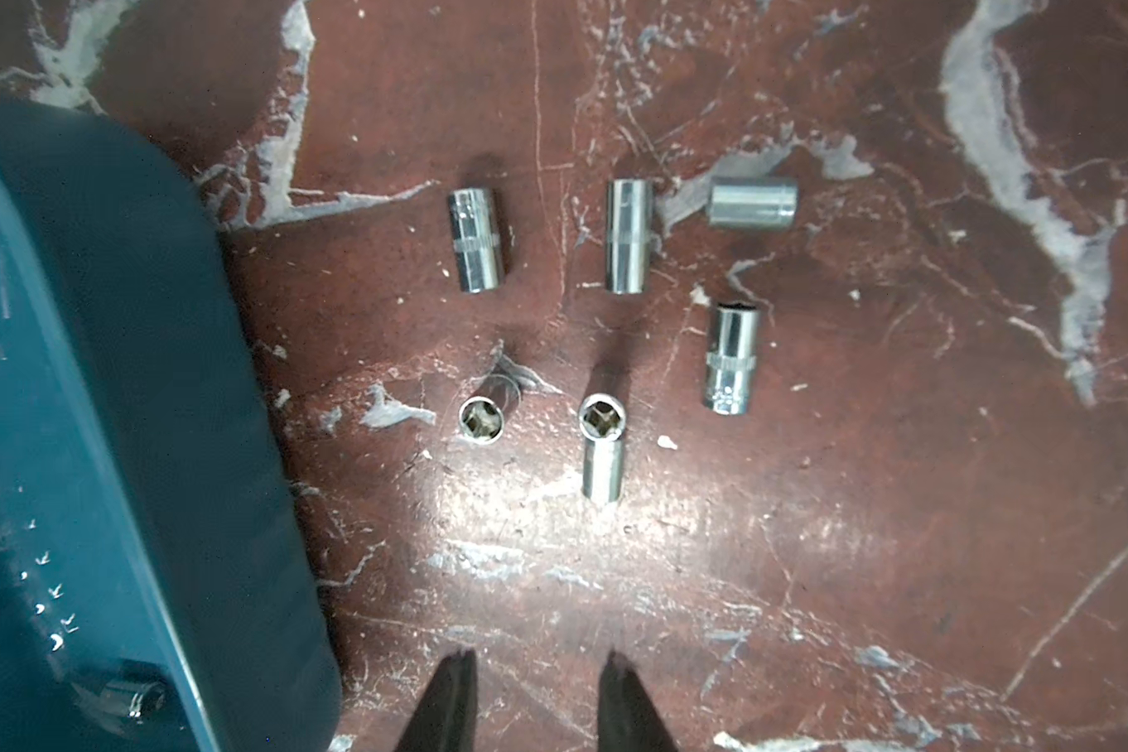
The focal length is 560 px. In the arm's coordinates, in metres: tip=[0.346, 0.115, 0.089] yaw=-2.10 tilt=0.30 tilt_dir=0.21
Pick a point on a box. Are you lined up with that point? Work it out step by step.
Box: at (7, 479)
Where the gripper would land: (583, 493)
Offset right in the picture: about -0.230 m
Offset up in the picture: about -0.025 m, ignoring height (the point only appears above the landing spot because of the viewpoint)
Picture right, in the arm's axes = (cos(yaw), sin(yaw)) = (cos(-2.10), sin(-2.10)) = (-0.505, -0.863)
Picture up, in the arm's axes = (-sin(yaw), cos(yaw)) = (0.863, -0.505)
Move = offset right * picture right + offset up * picture up = -0.230 * (-0.505, -0.863) + (-0.025) * (0.863, -0.505) = (0.095, 0.211) m
Goal = tip + move = (0.346, 0.115) + (0.095, 0.211) = (0.441, 0.326) m
Distance to move = sqrt(0.095^2 + 0.211^2) = 0.231 m
Lined up (within 0.02 m)? 0.231 >= 0.02, so no
